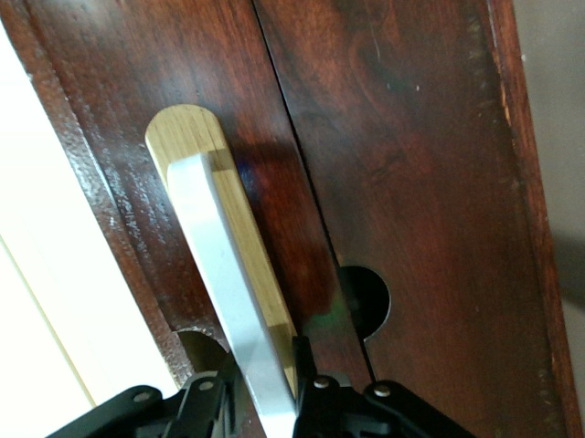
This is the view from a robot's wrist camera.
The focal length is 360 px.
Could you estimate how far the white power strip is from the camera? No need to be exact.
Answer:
I can't see the white power strip here.
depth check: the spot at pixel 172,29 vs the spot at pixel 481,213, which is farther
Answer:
The spot at pixel 481,213
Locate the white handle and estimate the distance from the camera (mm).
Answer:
219,265, 119 millimeters
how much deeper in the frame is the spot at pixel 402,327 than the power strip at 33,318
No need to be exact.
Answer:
There isn't a power strip in this view.
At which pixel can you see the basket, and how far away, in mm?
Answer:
I don't see any basket in this image.
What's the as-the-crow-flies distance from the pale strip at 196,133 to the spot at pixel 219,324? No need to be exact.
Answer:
91 millimeters
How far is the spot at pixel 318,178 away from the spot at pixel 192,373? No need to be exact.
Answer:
116 millimeters
